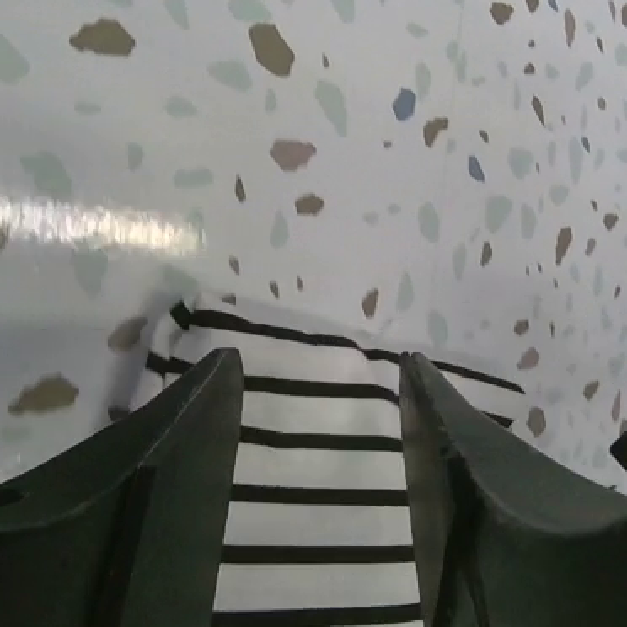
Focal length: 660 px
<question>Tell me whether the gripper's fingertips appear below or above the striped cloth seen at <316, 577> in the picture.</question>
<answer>Above</answer>
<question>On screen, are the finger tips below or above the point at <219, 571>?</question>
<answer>Above</answer>
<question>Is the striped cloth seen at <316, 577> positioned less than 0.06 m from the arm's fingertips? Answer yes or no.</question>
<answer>No</answer>
